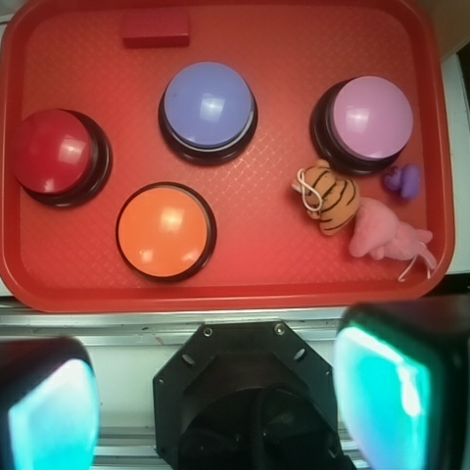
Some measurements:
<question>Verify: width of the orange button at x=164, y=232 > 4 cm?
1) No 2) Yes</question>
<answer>2) Yes</answer>
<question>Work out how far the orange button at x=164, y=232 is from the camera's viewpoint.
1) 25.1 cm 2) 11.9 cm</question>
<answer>1) 25.1 cm</answer>
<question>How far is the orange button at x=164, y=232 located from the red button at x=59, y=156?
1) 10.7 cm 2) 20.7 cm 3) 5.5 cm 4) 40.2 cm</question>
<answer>1) 10.7 cm</answer>
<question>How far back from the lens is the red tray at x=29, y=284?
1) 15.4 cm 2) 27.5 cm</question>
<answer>2) 27.5 cm</answer>
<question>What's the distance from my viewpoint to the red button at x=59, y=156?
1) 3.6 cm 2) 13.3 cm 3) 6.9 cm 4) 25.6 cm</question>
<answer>4) 25.6 cm</answer>
